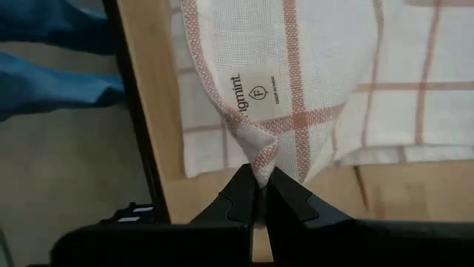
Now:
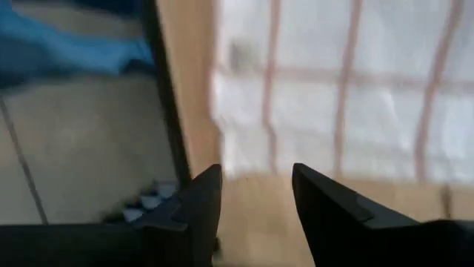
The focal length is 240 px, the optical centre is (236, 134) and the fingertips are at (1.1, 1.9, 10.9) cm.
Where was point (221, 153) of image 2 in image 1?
[184, 160]
